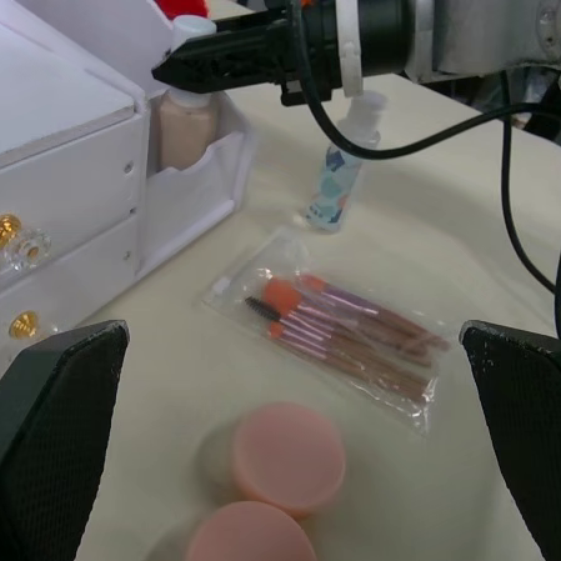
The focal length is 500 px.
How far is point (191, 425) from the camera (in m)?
0.246
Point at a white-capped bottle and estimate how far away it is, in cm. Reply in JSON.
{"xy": [341, 168], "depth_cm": 34.2}
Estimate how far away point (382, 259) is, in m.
0.371
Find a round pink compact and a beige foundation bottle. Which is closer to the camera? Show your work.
Round pink compact: pixel (289, 455), depth ≈ 23.4 cm
Beige foundation bottle: pixel (189, 115), depth ≈ 29.1 cm
Comparison: 23.4 < 29.1
Closer: round pink compact
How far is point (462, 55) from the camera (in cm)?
24.2
